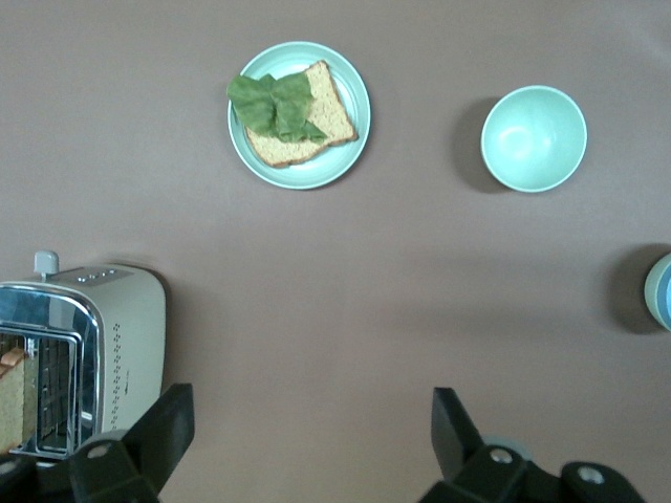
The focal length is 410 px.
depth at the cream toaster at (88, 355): 46 centimeters
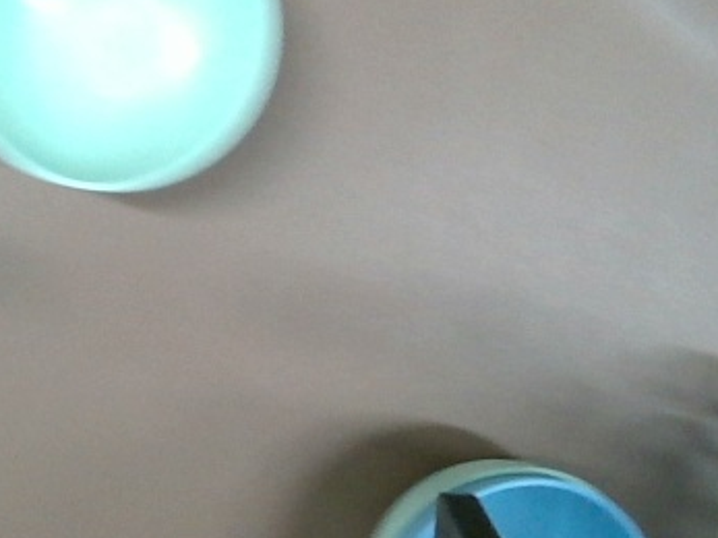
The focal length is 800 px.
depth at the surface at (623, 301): 44 centimeters
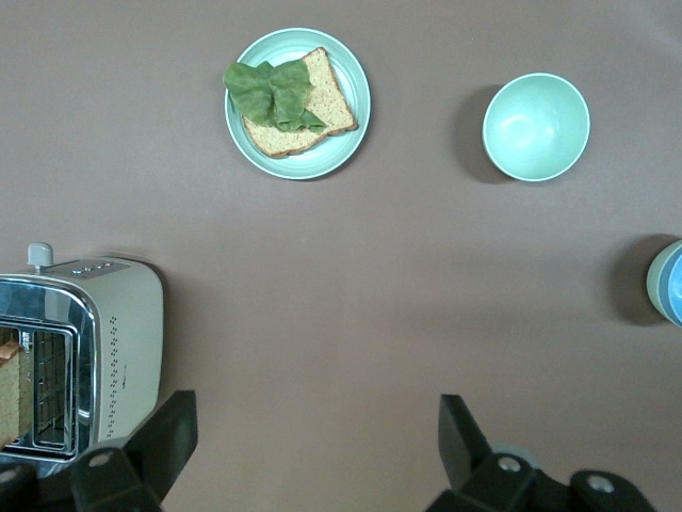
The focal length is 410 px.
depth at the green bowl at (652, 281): 56 centimeters
